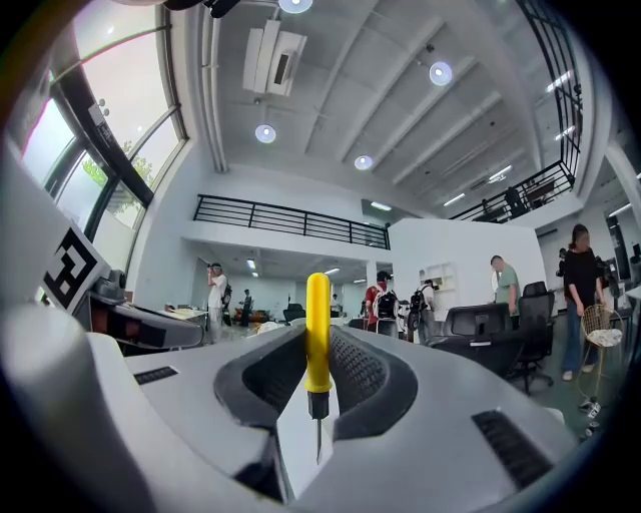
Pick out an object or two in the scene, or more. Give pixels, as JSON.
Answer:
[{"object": "yellow-handled screwdriver", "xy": [316, 339]}]

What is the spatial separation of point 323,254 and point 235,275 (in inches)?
209.04

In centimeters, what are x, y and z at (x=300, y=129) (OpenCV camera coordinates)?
(-64.7, -398.4, 403.7)

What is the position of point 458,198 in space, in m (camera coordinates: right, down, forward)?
(6.908, -2.778, 5.837)

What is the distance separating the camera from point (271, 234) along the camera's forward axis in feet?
12.53

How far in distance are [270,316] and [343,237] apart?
17.912ft

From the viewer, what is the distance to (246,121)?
357.8 centimetres

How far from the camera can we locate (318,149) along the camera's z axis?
16.121ft

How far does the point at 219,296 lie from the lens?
268.2 cm

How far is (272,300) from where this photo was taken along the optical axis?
24.222 ft

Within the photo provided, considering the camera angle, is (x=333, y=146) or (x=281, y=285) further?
(x=281, y=285)

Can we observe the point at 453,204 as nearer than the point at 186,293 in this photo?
No

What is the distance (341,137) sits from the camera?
14.451ft

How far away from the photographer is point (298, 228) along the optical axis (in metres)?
4.33

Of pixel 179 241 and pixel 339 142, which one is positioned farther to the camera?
pixel 339 142

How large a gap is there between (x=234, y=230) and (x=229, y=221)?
48.9 centimetres

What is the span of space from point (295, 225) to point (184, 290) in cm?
373.3

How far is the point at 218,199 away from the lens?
369.6 cm
